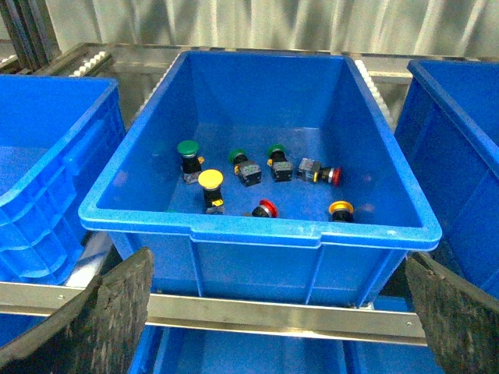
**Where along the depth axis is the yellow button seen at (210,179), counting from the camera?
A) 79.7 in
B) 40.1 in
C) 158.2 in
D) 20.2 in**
D) 20.2 in

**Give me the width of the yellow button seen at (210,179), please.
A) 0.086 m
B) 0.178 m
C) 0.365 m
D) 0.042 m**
D) 0.042 m

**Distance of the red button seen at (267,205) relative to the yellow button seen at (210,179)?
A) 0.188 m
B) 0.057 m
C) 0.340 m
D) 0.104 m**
D) 0.104 m

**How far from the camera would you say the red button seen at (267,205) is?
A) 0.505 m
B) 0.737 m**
A) 0.505 m

